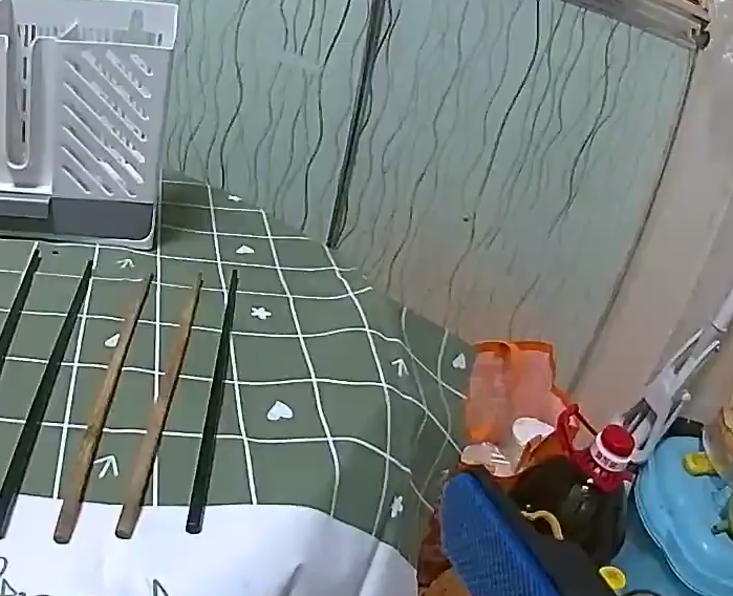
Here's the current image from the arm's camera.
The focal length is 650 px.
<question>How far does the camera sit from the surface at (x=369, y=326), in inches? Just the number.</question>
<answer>18.1</answer>
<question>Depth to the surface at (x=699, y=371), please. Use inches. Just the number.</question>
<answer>29.7</answer>
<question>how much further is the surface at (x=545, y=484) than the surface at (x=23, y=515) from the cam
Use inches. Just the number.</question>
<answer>16.5</answer>
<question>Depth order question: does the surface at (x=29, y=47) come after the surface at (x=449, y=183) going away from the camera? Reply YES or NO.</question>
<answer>NO</answer>
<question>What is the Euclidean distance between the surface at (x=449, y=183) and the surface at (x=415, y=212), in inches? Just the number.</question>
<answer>2.4</answer>
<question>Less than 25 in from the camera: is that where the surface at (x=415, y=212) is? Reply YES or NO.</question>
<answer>NO</answer>
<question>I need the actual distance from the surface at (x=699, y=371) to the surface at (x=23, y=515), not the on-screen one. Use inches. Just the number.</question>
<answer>30.6</answer>
